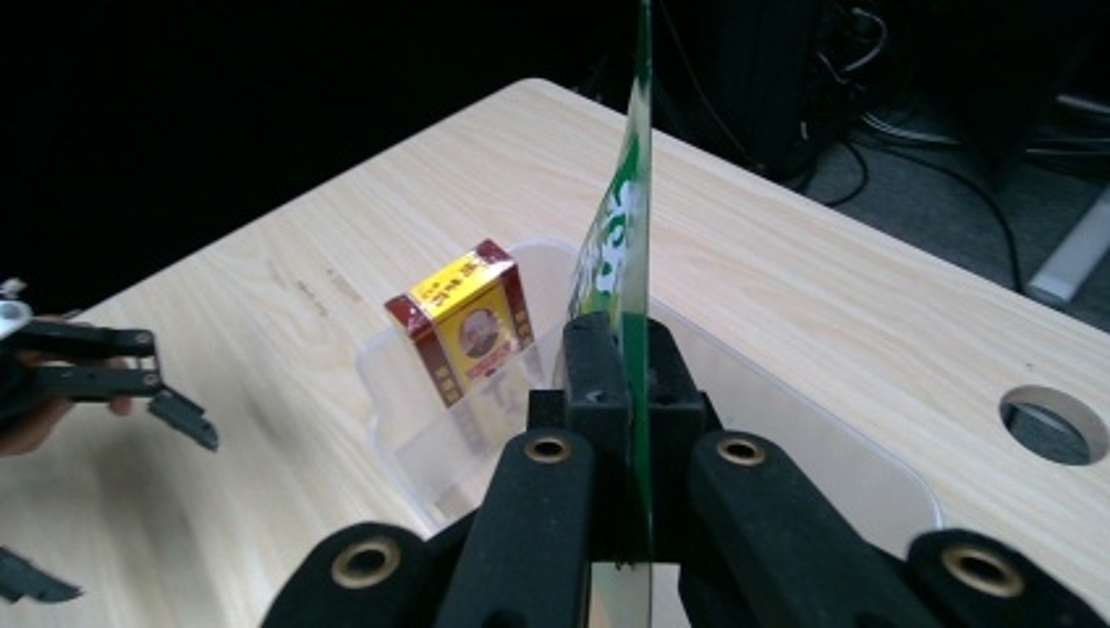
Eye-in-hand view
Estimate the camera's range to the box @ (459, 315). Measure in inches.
10.0 in.
